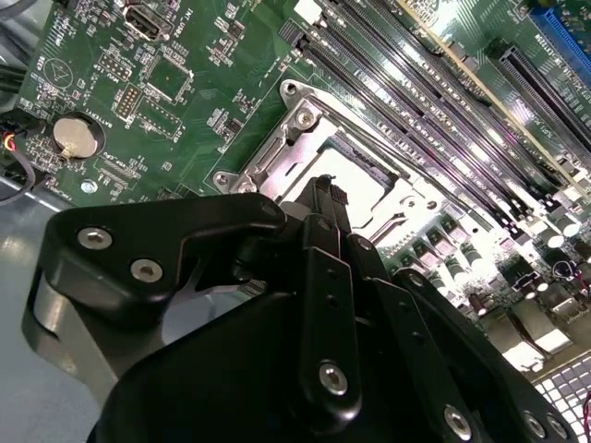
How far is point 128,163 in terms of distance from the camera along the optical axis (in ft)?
0.597

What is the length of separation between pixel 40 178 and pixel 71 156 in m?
0.024

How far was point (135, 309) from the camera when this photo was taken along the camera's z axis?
0.227 ft

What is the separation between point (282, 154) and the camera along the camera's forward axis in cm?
17.2

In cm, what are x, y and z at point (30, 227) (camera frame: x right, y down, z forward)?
(-12.6, 0.4, 17.3)

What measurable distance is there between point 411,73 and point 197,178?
0.112 m

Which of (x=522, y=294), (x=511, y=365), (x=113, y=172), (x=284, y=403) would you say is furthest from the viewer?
(x=522, y=294)

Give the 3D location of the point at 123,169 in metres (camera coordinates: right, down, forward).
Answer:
(-0.086, -0.025, 0.183)

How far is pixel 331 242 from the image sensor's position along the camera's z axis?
116mm

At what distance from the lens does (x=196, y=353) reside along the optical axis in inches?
2.61

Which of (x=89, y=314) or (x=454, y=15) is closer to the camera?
(x=89, y=314)

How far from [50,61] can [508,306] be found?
0.281 metres

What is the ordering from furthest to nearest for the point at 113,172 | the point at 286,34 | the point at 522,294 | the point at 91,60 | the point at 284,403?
the point at 522,294
the point at 113,172
the point at 91,60
the point at 286,34
the point at 284,403

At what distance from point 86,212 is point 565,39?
179mm

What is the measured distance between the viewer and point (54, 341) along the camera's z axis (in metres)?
0.078

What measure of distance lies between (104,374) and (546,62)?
7.68 inches

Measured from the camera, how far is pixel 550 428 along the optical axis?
0.077 meters

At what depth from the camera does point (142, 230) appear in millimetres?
82

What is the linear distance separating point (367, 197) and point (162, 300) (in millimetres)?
130

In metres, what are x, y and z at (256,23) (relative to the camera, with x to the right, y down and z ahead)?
(-0.016, -0.080, 0.150)

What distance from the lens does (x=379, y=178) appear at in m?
0.180

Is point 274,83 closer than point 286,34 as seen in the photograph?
No

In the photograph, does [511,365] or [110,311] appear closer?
[110,311]
